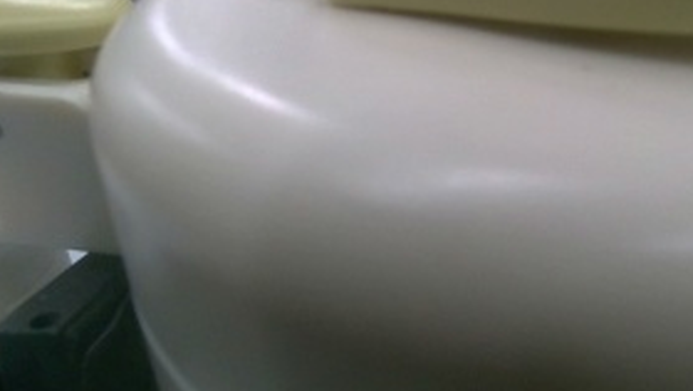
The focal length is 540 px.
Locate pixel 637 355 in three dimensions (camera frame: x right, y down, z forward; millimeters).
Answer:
(22, 12, 39)

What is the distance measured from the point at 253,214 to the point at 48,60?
0.042m

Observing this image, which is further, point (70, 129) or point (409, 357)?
point (70, 129)

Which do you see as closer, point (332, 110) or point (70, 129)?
point (332, 110)

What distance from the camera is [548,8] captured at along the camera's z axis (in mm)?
55

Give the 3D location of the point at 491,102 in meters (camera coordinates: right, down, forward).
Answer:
(0.013, -0.009, 0.049)

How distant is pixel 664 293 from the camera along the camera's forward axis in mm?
38

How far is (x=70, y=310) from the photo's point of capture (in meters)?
0.066

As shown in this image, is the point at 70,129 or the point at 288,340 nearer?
the point at 288,340

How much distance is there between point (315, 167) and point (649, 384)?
0.105 ft

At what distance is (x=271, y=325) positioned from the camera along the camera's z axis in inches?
1.88

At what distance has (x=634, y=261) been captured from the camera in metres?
0.039

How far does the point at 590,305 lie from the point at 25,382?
61 millimetres

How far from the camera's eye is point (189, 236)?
0.165 feet

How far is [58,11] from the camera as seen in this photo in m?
0.068

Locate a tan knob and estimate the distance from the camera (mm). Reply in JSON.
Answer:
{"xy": [16, 13], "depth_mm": 67}

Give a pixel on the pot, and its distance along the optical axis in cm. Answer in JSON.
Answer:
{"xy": [518, 241], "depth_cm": 4.1}

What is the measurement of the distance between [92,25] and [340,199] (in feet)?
0.145

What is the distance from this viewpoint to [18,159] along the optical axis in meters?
0.075
